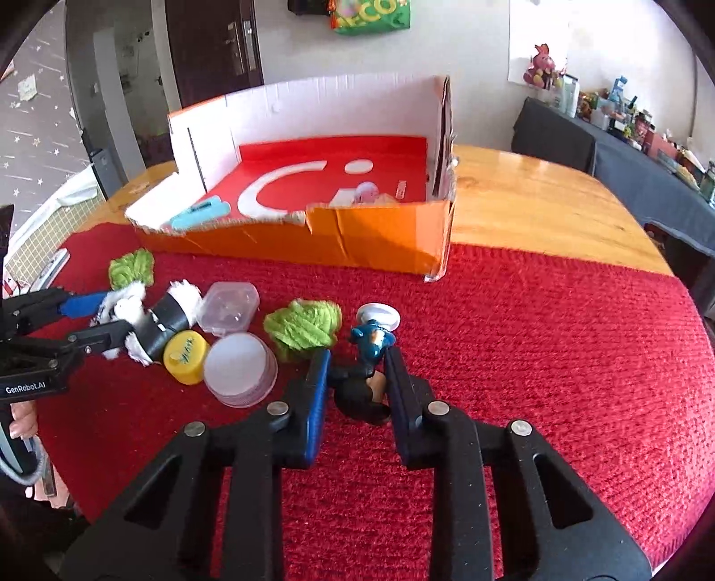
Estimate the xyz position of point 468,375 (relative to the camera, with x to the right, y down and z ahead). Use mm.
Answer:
(55, 44, 123)

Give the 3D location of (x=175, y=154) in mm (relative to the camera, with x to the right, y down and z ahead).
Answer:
(-198, -144, 233)

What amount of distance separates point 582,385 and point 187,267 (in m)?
0.287

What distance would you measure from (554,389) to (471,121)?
133.4 centimetres

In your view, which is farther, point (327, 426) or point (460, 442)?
point (327, 426)

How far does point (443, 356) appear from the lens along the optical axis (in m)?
0.131

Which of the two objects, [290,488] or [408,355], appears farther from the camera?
[408,355]

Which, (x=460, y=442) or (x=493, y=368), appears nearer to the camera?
(x=460, y=442)

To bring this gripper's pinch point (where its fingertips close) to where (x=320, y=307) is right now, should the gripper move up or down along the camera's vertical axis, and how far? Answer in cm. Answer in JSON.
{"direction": "up", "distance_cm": 2.6}

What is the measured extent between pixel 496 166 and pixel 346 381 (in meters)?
0.349

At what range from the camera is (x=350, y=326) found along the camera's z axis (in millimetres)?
149

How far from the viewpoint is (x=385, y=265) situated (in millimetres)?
171

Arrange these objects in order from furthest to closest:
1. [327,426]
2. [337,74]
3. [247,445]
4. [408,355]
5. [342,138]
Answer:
[337,74] > [342,138] > [408,355] > [327,426] > [247,445]

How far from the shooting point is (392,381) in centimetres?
9.2

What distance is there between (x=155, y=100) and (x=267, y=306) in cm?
516.7

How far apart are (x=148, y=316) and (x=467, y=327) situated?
0.190 m

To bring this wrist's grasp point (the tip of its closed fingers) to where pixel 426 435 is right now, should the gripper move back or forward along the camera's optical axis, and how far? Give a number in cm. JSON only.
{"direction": "back", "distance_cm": 6.0}

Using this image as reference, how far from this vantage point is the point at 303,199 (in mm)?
250

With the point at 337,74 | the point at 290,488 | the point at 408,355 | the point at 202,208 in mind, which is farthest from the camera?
the point at 337,74

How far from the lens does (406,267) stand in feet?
0.554

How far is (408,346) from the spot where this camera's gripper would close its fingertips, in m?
0.028

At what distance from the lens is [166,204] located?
23.7 centimetres

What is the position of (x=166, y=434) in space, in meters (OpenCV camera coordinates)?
(-0.100, 0.079, 0.105)

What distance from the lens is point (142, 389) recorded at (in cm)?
12.2

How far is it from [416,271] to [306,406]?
0.376ft

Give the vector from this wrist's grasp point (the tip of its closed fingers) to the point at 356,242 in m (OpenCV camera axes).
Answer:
(-0.001, -0.060, 0.023)

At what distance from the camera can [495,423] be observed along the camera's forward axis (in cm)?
10.4
